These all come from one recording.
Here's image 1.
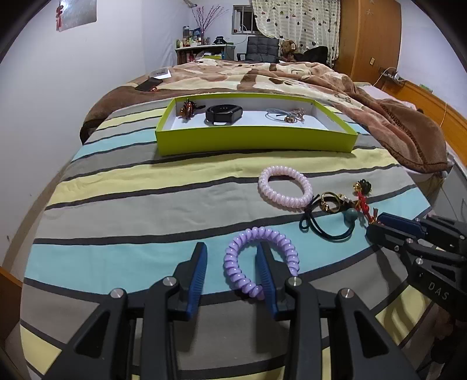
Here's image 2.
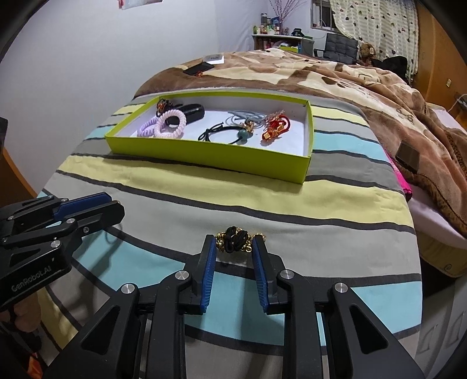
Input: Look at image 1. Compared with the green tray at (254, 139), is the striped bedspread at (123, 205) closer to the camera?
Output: Yes.
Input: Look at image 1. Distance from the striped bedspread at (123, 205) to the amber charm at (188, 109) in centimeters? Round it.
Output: The estimated distance from the striped bedspread at (123, 205) to the amber charm at (188, 109) is 19 centimeters.
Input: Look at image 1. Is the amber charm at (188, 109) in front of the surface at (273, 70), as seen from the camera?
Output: Yes.
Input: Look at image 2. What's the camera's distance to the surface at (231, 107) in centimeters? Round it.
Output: The distance between the camera and the surface at (231, 107) comes out to 27 centimeters.
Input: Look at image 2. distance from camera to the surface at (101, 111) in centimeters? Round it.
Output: Measured from the camera, the surface at (101, 111) is 106 centimeters away.
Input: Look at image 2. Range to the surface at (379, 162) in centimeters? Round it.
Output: The estimated depth of the surface at (379, 162) from the camera is 17 centimeters.
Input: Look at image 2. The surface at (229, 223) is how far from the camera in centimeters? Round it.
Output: The range from the camera to the surface at (229, 223) is 14 centimeters.
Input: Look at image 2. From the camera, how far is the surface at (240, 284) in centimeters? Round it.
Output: The distance between the lens and the surface at (240, 284) is 11 centimeters.
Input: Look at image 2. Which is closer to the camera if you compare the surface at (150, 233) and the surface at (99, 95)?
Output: Measured from the camera, the closer of the surface at (150, 233) and the surface at (99, 95) is the surface at (150, 233).
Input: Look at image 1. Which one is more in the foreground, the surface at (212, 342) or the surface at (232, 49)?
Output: Of the surface at (212, 342) and the surface at (232, 49), the shallower in depth is the surface at (212, 342).
